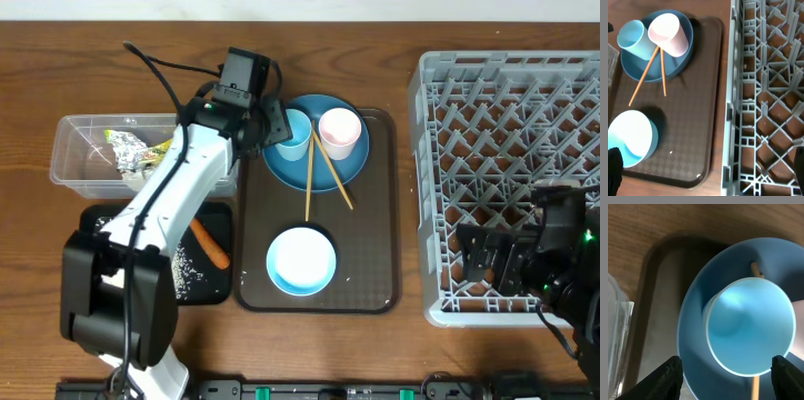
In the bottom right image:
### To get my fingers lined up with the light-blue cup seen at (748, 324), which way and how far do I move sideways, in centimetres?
Should be 2.8 cm to the right.

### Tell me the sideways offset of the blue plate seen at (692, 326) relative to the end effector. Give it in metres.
Roughly 0.035 m to the left for the blue plate seen at (692, 326).

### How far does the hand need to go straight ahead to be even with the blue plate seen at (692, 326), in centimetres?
I'd say 9.0 cm.

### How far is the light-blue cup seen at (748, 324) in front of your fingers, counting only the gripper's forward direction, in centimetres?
Close to 10.6 cm.

